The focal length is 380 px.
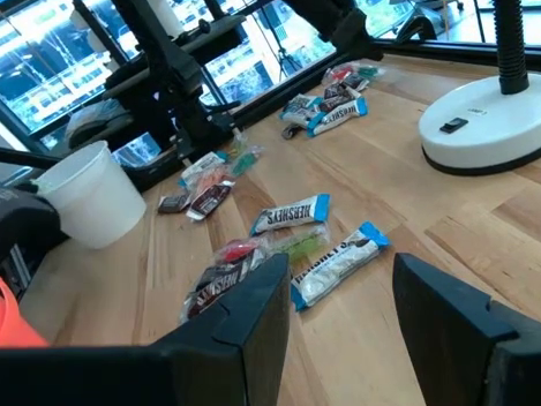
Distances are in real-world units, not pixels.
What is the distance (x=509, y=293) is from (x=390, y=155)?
0.217 meters

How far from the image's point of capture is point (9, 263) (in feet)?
2.149

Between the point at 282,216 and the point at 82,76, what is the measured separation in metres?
3.663

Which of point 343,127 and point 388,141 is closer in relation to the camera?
point 388,141

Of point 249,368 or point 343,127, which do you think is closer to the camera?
point 249,368

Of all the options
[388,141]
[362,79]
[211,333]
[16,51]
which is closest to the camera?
[211,333]

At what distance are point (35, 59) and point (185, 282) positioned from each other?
3688 mm

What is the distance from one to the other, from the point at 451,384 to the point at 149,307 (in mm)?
382

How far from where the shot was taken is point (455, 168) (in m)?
0.318

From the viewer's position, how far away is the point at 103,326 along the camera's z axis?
1.390 ft

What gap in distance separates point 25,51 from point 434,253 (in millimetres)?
3914

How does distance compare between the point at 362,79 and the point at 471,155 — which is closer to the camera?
the point at 471,155

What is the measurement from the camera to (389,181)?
0.364m

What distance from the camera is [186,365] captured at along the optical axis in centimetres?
3.9

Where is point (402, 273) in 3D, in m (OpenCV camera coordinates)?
(0.034, 0.018, 0.093)

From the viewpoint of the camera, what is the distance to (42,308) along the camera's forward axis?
546mm

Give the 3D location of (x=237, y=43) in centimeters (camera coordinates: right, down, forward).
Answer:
(-9.7, -48.3, 114.6)

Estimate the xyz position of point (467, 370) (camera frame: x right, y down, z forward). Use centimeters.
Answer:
(3.5, 3.0, 6.2)

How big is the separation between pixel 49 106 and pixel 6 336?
147.27 inches

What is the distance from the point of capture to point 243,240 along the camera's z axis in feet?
1.303

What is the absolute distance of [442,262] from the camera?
25.6 centimetres

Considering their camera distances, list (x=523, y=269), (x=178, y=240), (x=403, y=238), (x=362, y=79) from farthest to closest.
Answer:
(x=362, y=79) > (x=178, y=240) > (x=403, y=238) > (x=523, y=269)

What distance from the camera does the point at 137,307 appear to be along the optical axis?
0.419 m
